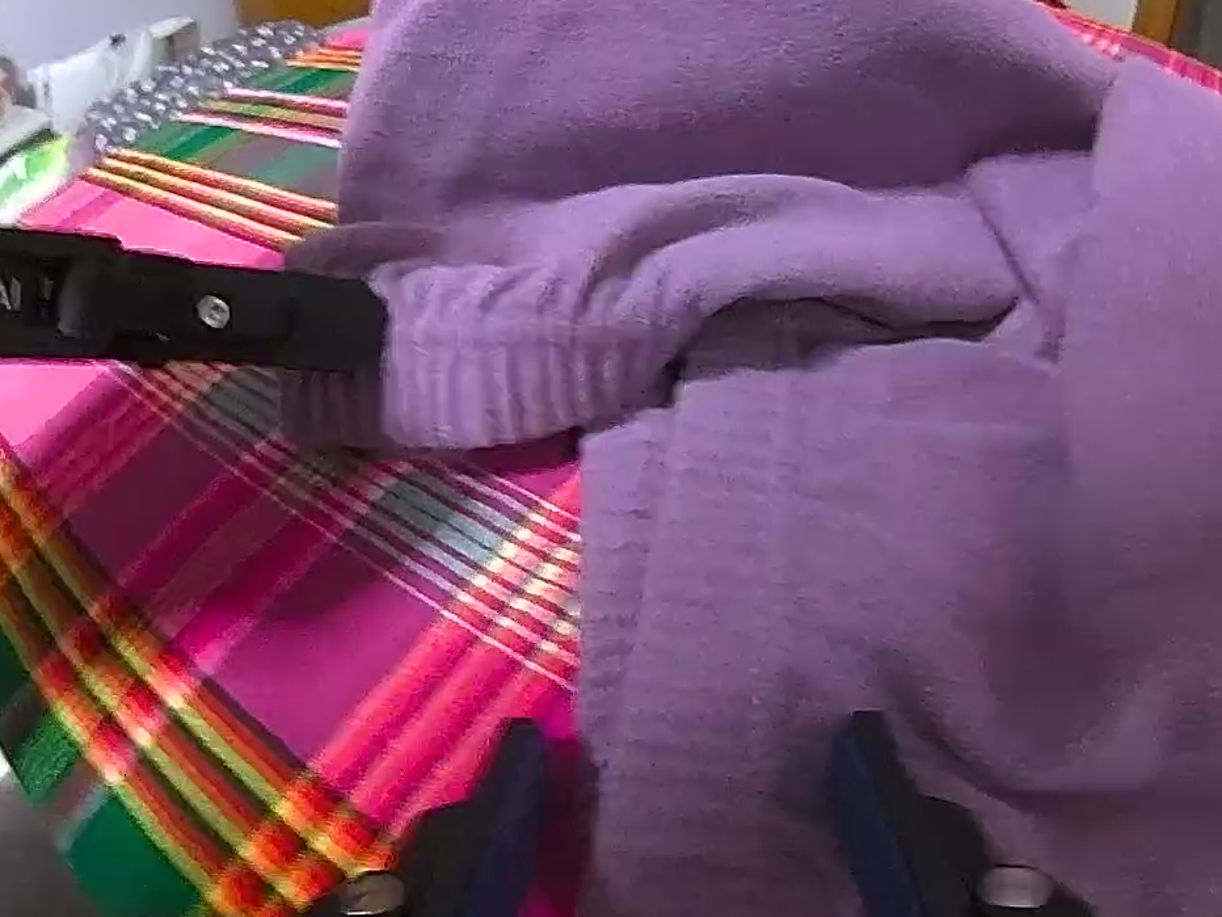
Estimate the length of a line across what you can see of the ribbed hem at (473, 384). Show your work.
True size ≈ 3.7 cm
Endpoints: (473, 269), (473, 448)
Apparent size = 448 - 269 = 179 px
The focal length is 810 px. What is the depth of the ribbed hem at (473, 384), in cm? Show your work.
Distance = focal length × true size / apparent size = 810 × 3.7 / 179 = 16.7 cm
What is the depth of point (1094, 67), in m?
0.160
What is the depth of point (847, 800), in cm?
10.4
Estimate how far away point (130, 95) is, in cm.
51.8
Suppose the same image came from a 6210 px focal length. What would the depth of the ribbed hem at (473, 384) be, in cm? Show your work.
Distance = focal length × true size / apparent size = 6210 × 3.7 / 179 = 128.4 cm
